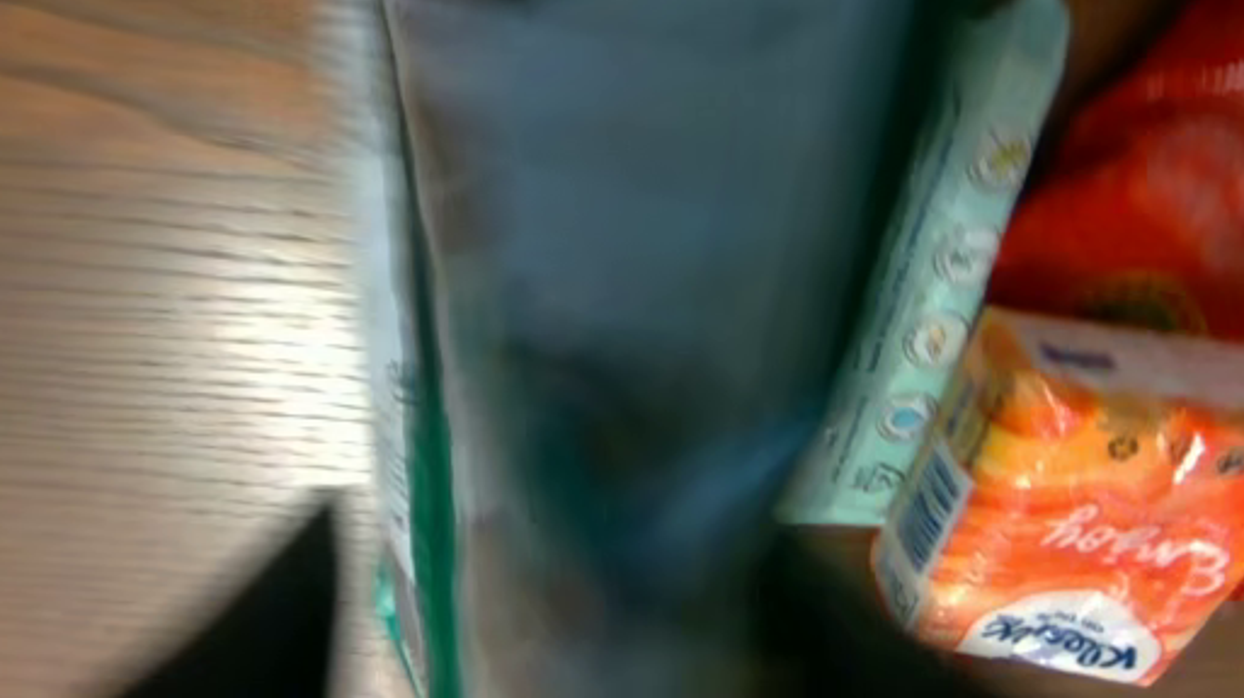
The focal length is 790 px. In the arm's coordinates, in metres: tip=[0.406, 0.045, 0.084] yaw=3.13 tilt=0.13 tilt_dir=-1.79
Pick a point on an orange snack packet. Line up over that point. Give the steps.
Orange snack packet: pixel (1094, 505)
Where the gripper would land: (510, 296)
Gap right in the picture ≈ 0.109 m
Gap up in the picture ≈ -0.026 m
Picture right, in the arm's axes = (cos(yaw), sin(yaw)) = (cos(3.13), sin(3.13)) = (-1.000, 0.012)
Picture up, in the arm's axes = (-sin(yaw), cos(yaw)) = (-0.012, -1.000)
Move = gap right × picture right + gap up × picture up = 0.109 × (-1.000, 0.012) + (-0.026) × (-0.012, -1.000) = (-0.109, 0.027) m
New position = tip + move = (0.406, 0.045) + (-0.109, 0.027) = (0.297, 0.072) m
Length of the move = √((-0.109)² + 0.027²) = 0.112 m
Already lined up (within 0.02 m)? 0.112 ≥ 0.02, so no
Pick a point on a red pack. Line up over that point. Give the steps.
Red pack: pixel (1153, 238)
Where the gripper would land: (510, 296)
Gap right in the picture ≈ 0.126 m
Gap up in the picture ≈ 0.020 m
Picture right, in the arm's axes = (cos(yaw), sin(yaw)) = (cos(3.13), sin(3.13)) = (-1.000, 0.012)
Picture up, in the arm's axes = (-sin(yaw), cos(yaw)) = (-0.012, -1.000)
Move = gap right × picture right + gap up × picture up = 0.126 × (-1.000, 0.012) + 0.020 × (-0.012, -1.000) = (-0.126, -0.018) m
New position = tip + move = (0.406, 0.045) + (-0.126, -0.018) = (0.280, 0.027) m
Length of the move = √((-0.126)² + (-0.018)²) = 0.127 m
Already lined up (within 0.02 m)? 0.127 ≥ 0.02, so no
